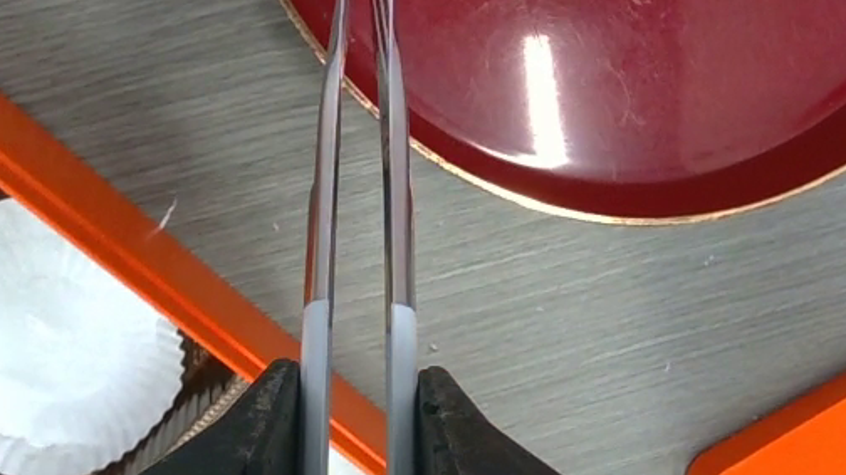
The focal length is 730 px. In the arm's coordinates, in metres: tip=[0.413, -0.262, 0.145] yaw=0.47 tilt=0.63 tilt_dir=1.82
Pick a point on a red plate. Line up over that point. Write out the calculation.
Red plate: pixel (665, 62)
Going straight down, the gripper lands at: (306, 254)
Offset right in the image ≈ 0.131 m
Offset up in the image ≈ 0.069 m
Image right, in the arm's axes = (cos(yaw), sin(yaw)) = (cos(0.47), sin(0.47)) = (0.892, 0.453)
Image up, in the arm's axes = (-sin(yaw), cos(yaw)) = (-0.453, 0.892)
Move = offset right × image right + offset up × image up = 0.131 × (0.892, 0.453) + 0.069 × (-0.453, 0.892) = (0.086, 0.121) m
Goal = tip + move = (0.413, -0.262) + (0.086, 0.121) = (0.499, -0.141) m
Distance to move = √(0.086² + 0.121²) = 0.148 m
Lined up already (within 0.02 m)? 0.148 ≥ 0.02, so no
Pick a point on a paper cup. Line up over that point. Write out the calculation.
Paper cup: pixel (37, 354)
Going straight down, the gripper lands at: (306, 254)
Offset right in the image ≈ -0.096 m
Offset up in the image ≈ -0.032 m
Image right, in the arm's axes = (cos(yaw), sin(yaw)) = (cos(0.47), sin(0.47)) = (0.892, 0.453)
Image up, in the arm's axes = (-sin(yaw), cos(yaw)) = (-0.453, 0.892)
Move = offset right × image right + offset up × image up = -0.096 × (0.892, 0.453) + (-0.032) × (-0.453, 0.892) = (-0.071, -0.072) m
Goal = tip + move = (0.413, -0.262) + (-0.071, -0.072) = (0.342, -0.334) m
Distance to move = √((-0.071)² + (-0.072)²) = 0.101 m
Lined up already (within 0.02 m)? 0.101 ≥ 0.02, so no
